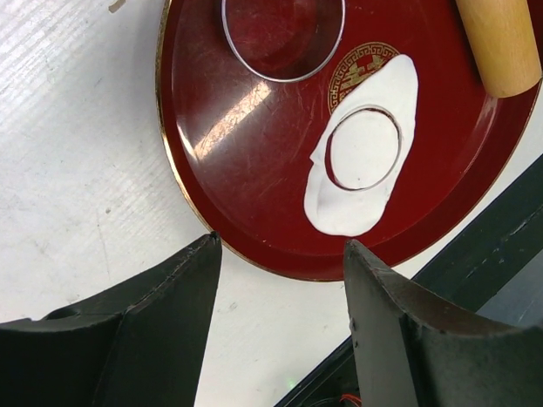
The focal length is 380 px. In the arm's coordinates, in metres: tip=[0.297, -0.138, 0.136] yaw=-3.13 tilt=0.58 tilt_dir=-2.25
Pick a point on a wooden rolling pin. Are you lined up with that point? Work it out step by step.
Wooden rolling pin: at (494, 8)
Going straight down, the gripper lands at: (216, 153)
Error right in the picture ≈ 0.182 m
Error up in the picture ≈ 0.089 m
Picture right, in the arm's axes = (cos(yaw), sin(yaw)) = (cos(-3.13), sin(-3.13)) = (-1.000, -0.012)
Picture up, in the arm's axes = (-sin(yaw), cos(yaw)) = (0.012, -1.000)
Move = error right × picture right + error up × picture up = 0.182 × (-1.000, -0.012) + 0.089 × (0.012, -1.000) = (-0.181, -0.091) m
New position = tip + move = (0.297, -0.138) + (-0.181, -0.091) = (0.116, -0.229) m
Length of the move = √((-0.181)² + (-0.091)²) = 0.203 m
Lined up (within 0.02 m)? 0.203 ≥ 0.02, so no
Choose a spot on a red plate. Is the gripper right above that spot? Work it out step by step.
Red plate: at (242, 121)
Going straight down, the gripper lands at: (216, 153)
Error right in the picture ≈ 0.019 m
Error up in the picture ≈ 0.020 m
Picture right, in the arm's axes = (cos(yaw), sin(yaw)) = (cos(-3.13), sin(-3.13)) = (-1.000, -0.012)
Picture up, in the arm's axes = (-sin(yaw), cos(yaw)) = (0.012, -1.000)
Move = error right × picture right + error up × picture up = 0.019 × (-1.000, -0.012) + 0.020 × (0.012, -1.000) = (-0.019, -0.020) m
New position = tip + move = (0.297, -0.138) + (-0.019, -0.020) = (0.278, -0.158) m
Length of the move = √((-0.019)² + (-0.020)²) = 0.028 m
Lined up (within 0.02 m)? 0.028 ≥ 0.02, so no
